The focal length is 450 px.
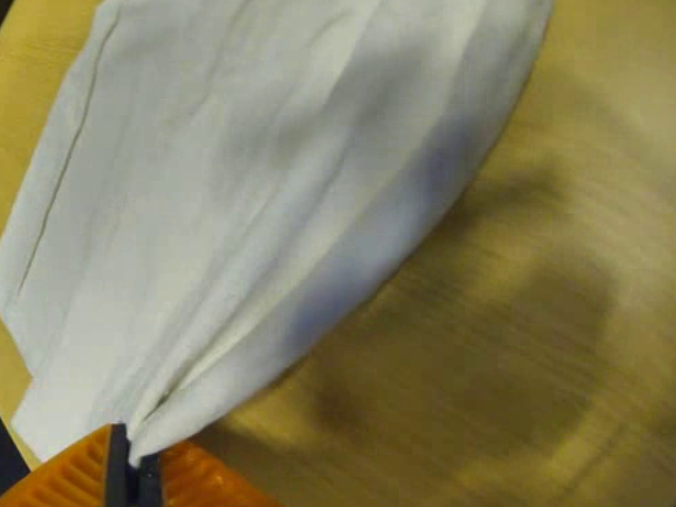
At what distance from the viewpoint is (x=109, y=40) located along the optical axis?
0.789 feet

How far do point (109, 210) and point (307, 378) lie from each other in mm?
145

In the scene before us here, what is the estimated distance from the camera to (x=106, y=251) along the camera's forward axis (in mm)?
201

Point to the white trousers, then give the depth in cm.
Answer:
[300, 103], 16.3 cm

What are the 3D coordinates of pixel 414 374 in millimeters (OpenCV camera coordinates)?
(28, 43, 138)

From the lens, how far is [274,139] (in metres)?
0.166

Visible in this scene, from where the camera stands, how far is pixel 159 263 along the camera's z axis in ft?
0.596

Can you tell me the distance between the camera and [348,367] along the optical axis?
147 mm

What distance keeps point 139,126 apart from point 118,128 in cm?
2.1

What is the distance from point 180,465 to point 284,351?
5.2cm

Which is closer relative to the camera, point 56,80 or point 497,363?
point 497,363

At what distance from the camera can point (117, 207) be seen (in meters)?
0.204

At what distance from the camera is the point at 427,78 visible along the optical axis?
0.134 m

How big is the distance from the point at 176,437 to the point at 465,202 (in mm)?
126

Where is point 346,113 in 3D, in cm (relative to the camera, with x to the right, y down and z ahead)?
(0.6, -5.3, 14.5)

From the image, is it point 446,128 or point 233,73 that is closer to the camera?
point 446,128

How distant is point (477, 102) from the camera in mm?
129

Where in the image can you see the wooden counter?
(630, 306)

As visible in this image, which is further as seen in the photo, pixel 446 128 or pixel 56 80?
pixel 56 80
